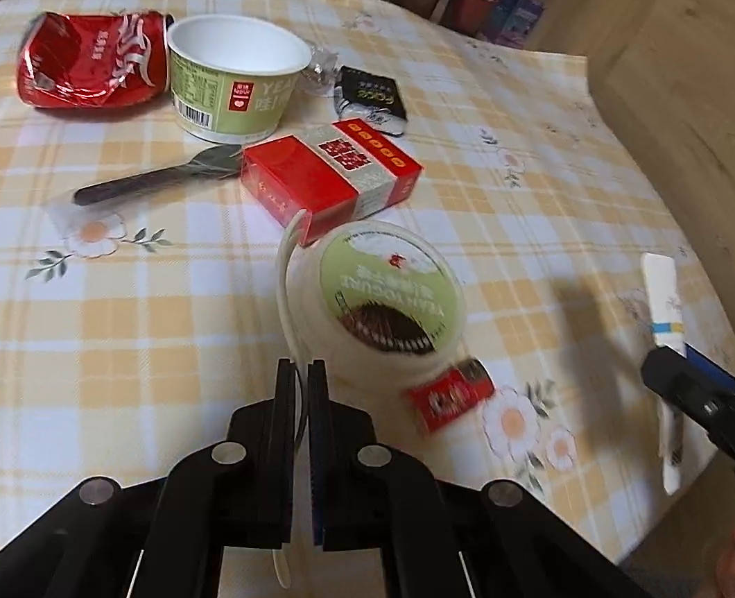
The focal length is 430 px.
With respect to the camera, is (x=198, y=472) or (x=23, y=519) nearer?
(x=198, y=472)

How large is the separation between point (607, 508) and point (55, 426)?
0.287 metres

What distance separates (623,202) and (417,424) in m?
0.400

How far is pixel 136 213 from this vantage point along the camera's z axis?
0.606 feet

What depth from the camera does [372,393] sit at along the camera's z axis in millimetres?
186

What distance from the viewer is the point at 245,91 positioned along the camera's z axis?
0.198 metres

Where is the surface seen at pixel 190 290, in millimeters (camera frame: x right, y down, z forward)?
(-78, -3, 178)

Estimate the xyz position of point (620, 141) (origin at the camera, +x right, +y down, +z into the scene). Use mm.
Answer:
(461, -258, 623)

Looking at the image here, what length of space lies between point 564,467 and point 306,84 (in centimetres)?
30.7

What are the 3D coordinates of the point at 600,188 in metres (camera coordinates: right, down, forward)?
(0.263, -0.113, 0.413)

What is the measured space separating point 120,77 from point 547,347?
298 millimetres

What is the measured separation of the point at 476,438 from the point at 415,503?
140 millimetres

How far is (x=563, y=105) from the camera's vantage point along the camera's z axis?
52.3 centimetres

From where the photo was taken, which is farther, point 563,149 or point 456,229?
point 563,149

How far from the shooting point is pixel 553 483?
20.1 centimetres

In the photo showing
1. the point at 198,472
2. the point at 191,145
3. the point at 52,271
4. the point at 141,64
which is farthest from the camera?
the point at 191,145

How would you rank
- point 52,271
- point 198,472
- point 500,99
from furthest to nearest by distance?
point 500,99 → point 52,271 → point 198,472

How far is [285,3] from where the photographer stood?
36.3 centimetres

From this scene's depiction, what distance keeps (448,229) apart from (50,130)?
255 mm

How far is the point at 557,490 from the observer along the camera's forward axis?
200 millimetres

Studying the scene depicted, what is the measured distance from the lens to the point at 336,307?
0.181 m

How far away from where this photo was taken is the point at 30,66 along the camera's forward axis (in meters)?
0.154

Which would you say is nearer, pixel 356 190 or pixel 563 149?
pixel 356 190
